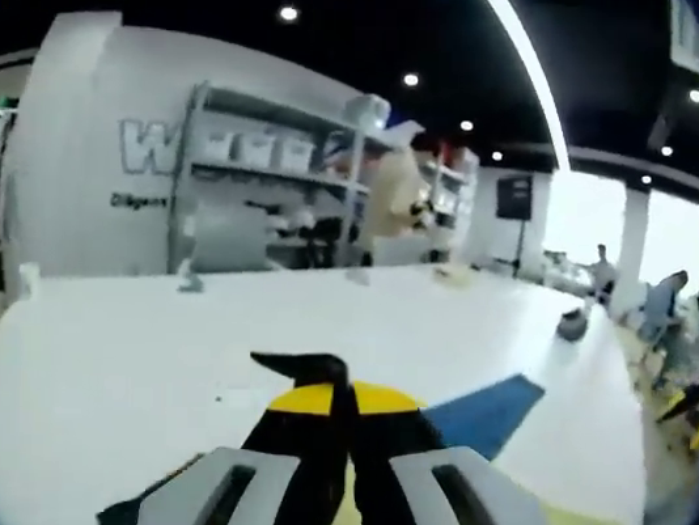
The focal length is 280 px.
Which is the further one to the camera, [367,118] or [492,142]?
[492,142]

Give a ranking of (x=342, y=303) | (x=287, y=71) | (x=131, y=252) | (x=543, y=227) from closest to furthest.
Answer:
(x=342, y=303)
(x=131, y=252)
(x=287, y=71)
(x=543, y=227)

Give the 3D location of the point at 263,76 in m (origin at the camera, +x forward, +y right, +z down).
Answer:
(2.270, -0.851, -1.884)

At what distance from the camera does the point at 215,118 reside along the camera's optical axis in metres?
2.06

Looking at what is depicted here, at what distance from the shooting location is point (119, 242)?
176.2 centimetres

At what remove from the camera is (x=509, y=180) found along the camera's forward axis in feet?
6.26

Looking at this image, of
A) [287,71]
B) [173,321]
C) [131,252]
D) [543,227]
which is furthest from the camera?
[543,227]

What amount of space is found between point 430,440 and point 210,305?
2.139ft

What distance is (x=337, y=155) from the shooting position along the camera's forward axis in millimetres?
3115

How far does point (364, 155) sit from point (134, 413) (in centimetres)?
326.6

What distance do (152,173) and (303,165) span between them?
133.3 centimetres

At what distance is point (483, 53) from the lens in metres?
2.16

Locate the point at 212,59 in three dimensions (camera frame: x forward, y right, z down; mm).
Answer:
(1872, -1269, -1918)

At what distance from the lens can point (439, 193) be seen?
3776mm

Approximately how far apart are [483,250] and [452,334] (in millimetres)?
4680

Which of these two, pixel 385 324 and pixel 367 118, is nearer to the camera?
pixel 385 324

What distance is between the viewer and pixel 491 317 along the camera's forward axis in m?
0.83

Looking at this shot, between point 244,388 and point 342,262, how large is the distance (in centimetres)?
222.5

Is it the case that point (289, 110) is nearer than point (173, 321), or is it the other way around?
point (173, 321)

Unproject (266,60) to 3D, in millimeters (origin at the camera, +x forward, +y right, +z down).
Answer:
(2227, -836, -2078)

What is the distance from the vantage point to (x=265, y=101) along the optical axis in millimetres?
1864

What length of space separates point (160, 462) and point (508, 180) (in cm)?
246.2

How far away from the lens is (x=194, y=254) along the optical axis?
57.42 inches
